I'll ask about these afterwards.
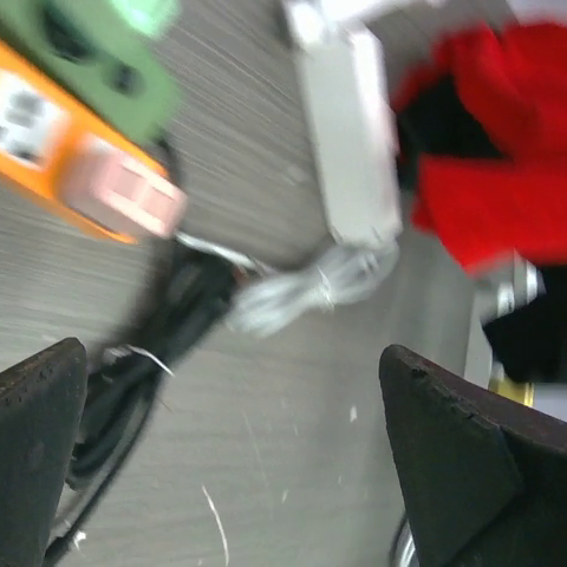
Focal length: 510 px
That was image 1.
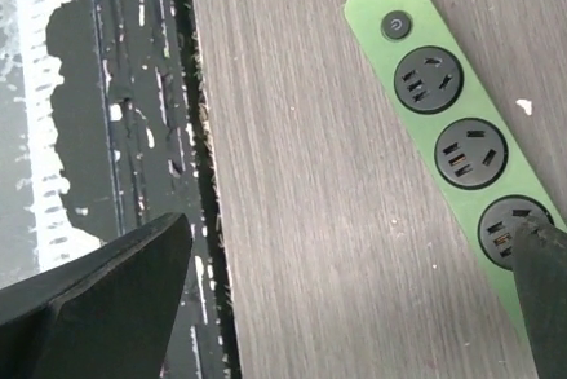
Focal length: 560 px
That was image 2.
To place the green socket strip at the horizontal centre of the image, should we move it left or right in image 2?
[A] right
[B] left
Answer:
B
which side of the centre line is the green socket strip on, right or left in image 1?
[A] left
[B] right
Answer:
A
